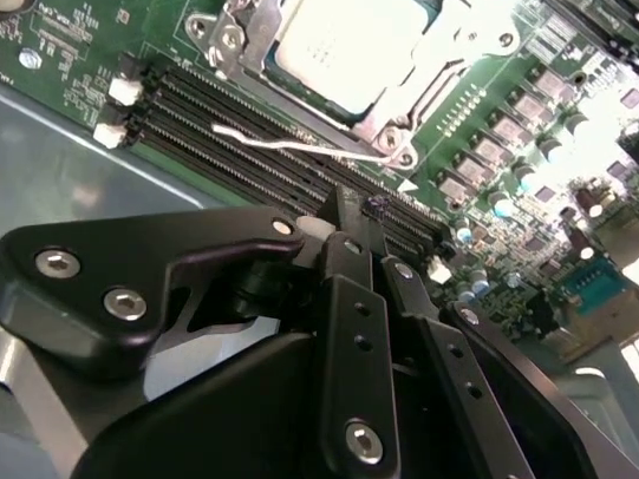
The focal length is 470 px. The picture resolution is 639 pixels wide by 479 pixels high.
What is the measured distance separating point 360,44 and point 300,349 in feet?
0.38

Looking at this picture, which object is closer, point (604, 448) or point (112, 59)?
point (604, 448)

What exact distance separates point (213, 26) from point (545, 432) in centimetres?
16.1

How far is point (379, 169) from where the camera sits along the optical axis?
197 mm

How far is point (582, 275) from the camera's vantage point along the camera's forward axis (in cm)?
21.8

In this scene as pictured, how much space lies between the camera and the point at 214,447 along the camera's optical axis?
0.199 ft

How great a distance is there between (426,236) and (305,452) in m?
0.16

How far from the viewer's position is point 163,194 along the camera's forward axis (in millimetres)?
199

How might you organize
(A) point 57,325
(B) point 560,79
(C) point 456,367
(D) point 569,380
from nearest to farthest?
1. (A) point 57,325
2. (C) point 456,367
3. (B) point 560,79
4. (D) point 569,380

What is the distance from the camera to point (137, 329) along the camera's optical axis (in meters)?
0.07

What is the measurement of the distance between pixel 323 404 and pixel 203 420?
1.7cm

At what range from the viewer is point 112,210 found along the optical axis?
0.606 feet

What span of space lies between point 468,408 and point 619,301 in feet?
0.55

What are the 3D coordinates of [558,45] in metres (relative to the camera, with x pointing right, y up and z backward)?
(0.084, 0.068, -0.163)

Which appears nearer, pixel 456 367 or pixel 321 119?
pixel 456 367

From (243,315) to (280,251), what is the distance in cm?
1.7

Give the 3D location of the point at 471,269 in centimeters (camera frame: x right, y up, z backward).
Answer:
(7.3, -1.4, -22.5)

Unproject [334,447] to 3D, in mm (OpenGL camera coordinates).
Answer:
(2, -27, -60)

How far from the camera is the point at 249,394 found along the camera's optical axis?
0.233 feet

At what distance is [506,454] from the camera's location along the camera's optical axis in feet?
0.23

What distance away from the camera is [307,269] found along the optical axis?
0.363ft

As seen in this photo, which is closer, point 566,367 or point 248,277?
point 248,277

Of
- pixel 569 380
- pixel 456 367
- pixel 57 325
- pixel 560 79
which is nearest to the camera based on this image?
pixel 57 325
